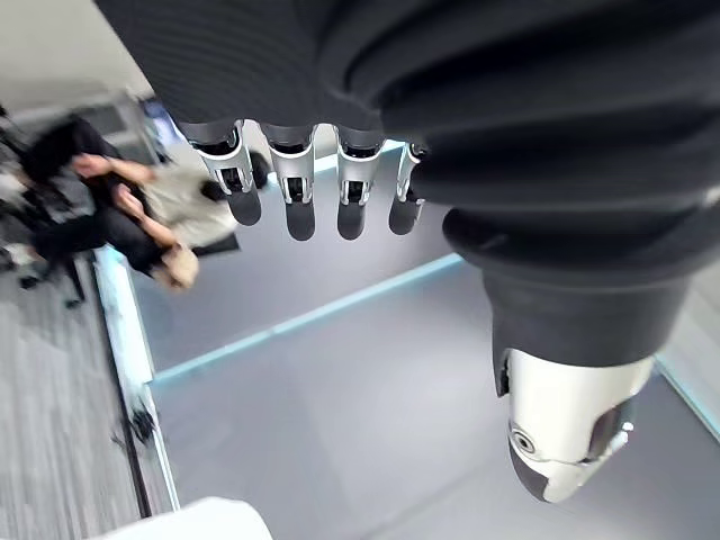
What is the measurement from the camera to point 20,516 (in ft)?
2.88

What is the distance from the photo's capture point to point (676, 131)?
0.146 ft

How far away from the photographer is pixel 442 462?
1631 millimetres

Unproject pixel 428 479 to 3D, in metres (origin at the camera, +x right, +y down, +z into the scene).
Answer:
(0.280, 0.941, 1.621)

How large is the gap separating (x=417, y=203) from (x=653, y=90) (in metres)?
0.09

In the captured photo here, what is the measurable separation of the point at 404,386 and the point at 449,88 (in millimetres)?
1855

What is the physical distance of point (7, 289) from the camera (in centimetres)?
119.2

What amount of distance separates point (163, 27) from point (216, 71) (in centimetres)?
2.7

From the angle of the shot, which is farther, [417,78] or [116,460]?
[116,460]

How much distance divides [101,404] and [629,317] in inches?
74.84

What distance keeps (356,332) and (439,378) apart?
52.8 centimetres

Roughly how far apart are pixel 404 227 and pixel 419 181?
10.8 centimetres

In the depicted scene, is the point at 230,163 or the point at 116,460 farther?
the point at 116,460

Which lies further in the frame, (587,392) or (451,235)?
(587,392)

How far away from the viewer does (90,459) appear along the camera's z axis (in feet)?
4.14

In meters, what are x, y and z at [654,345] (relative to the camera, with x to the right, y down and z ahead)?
(0.104, 0.023, 0.124)

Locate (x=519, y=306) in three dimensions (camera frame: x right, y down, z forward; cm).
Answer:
(5.9, 1.0, 13.4)

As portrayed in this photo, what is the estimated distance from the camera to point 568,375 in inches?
6.06

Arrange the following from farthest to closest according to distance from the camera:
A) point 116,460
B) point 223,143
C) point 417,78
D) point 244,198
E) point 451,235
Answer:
1. point 116,460
2. point 244,198
3. point 223,143
4. point 451,235
5. point 417,78

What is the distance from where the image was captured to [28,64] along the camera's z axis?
4.958 ft

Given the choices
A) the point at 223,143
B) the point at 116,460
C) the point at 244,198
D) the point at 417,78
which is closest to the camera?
the point at 417,78

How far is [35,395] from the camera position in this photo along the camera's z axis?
1.12m

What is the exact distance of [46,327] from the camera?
1314mm
